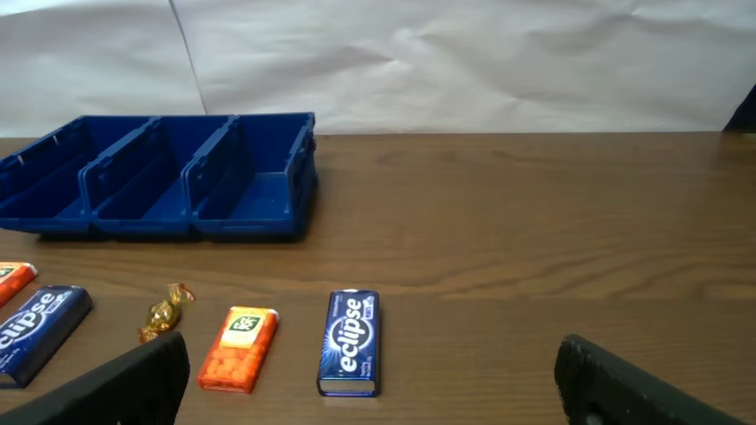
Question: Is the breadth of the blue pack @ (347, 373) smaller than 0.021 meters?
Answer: No

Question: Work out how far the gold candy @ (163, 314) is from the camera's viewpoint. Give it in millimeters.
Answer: ~307 millimeters

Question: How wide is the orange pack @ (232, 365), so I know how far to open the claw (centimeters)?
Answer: ~3.9 centimeters

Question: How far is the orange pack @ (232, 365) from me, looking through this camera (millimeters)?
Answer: ~264 millimeters

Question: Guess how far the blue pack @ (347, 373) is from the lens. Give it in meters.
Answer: ~0.249 meters

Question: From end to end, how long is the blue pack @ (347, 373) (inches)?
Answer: ~3.0 inches

